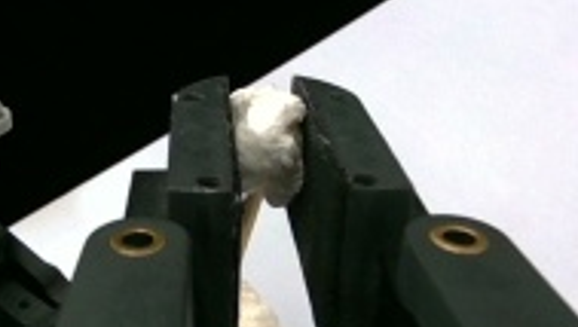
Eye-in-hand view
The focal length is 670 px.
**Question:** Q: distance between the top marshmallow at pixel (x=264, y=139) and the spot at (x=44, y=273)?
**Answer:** 139 millimetres

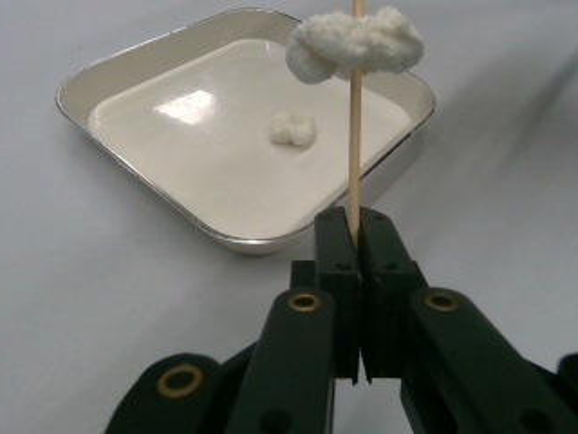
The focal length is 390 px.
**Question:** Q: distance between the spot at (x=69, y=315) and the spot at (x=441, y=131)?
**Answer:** 198 millimetres

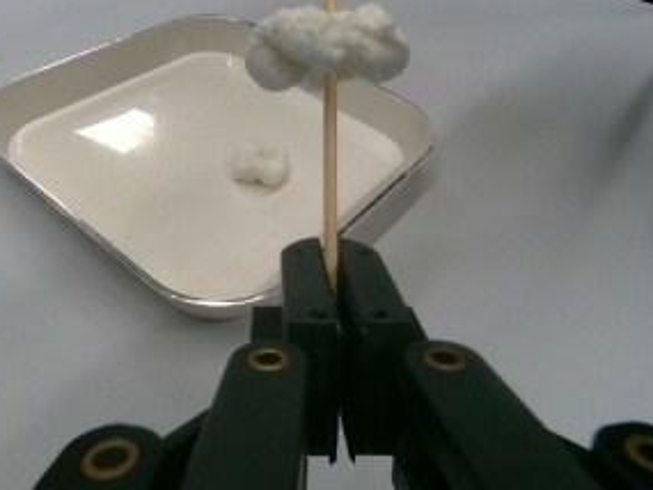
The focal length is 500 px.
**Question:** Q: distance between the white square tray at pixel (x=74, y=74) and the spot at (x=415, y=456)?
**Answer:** 216 millimetres

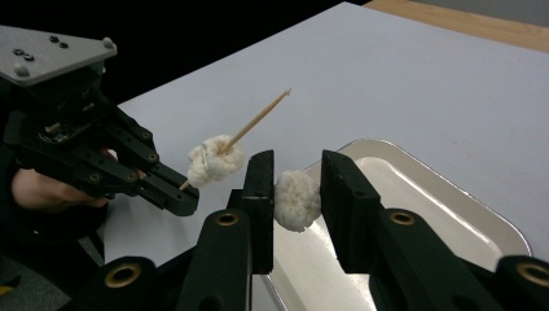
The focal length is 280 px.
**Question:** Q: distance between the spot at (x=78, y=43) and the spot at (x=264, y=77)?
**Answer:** 276 millimetres

